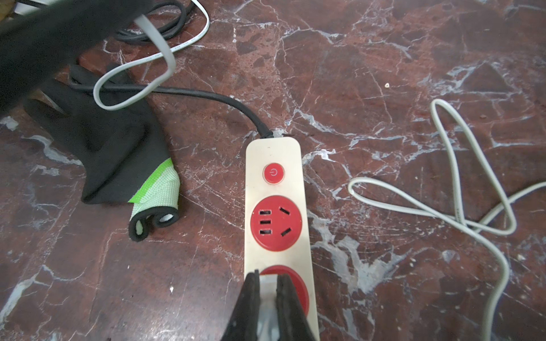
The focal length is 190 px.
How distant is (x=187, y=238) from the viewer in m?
0.17

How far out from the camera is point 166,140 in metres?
0.21

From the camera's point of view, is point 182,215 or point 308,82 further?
point 308,82

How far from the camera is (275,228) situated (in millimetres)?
138

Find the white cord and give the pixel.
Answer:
(168, 50)

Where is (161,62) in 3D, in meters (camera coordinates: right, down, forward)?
(-0.138, -0.135, 0.254)

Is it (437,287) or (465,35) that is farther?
(465,35)

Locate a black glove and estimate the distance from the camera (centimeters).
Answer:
(118, 148), 18.7 centimeters

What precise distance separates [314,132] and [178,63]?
196mm

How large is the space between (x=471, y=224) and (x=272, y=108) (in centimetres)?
19.1

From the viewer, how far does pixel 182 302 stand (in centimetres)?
15.2

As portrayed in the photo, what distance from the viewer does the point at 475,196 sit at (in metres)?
0.16

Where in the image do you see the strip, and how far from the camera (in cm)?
(276, 151), 15.9 cm

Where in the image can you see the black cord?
[206,95]

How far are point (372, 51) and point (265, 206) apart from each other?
0.712ft

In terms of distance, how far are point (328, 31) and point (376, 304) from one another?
0.28 m

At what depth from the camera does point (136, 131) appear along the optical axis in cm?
19.3

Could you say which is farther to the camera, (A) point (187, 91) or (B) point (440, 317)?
(A) point (187, 91)

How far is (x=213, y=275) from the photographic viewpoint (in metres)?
0.16

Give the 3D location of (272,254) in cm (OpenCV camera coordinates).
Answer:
(0.5, 5.3, 13.3)

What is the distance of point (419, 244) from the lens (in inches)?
5.94

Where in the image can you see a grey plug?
(268,321)
